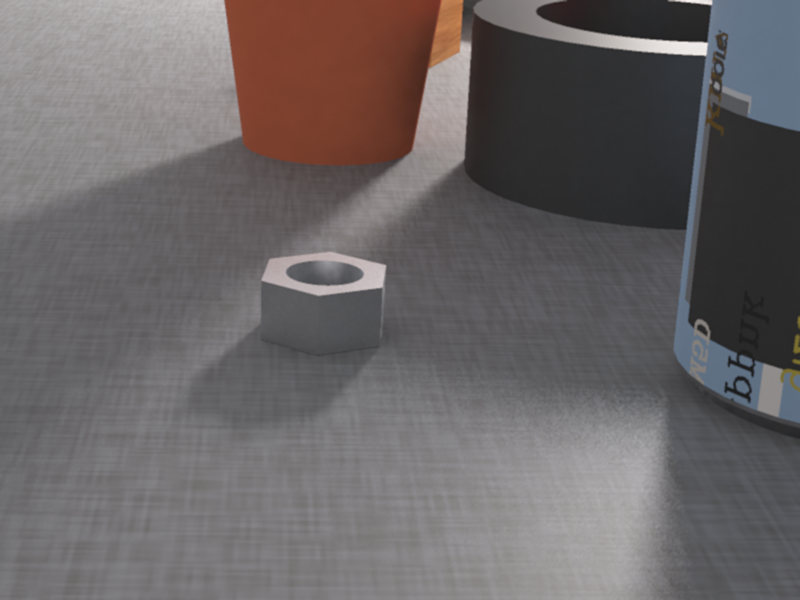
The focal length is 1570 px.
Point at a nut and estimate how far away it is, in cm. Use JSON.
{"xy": [323, 308], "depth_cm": 32.6}
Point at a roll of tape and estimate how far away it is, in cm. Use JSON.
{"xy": [588, 106], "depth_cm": 42.4}
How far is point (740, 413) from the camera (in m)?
0.306
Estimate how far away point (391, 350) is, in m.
0.335
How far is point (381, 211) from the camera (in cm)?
43.3
